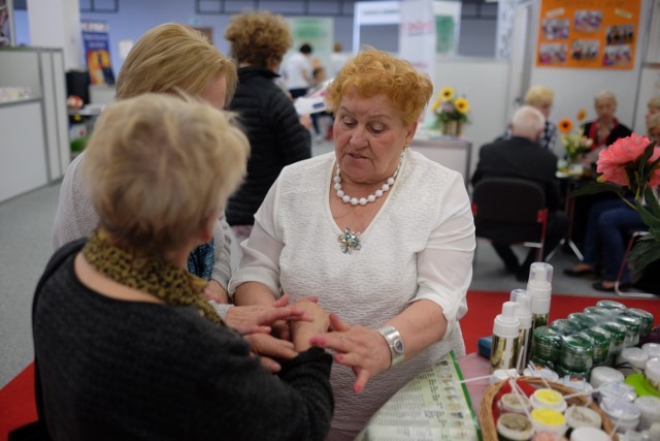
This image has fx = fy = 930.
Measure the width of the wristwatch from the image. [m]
About 0.03m.
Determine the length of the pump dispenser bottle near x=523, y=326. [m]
About 0.15m.
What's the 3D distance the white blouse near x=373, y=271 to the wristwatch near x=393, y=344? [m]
About 0.17m.
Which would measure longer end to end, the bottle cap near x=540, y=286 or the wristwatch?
The bottle cap.
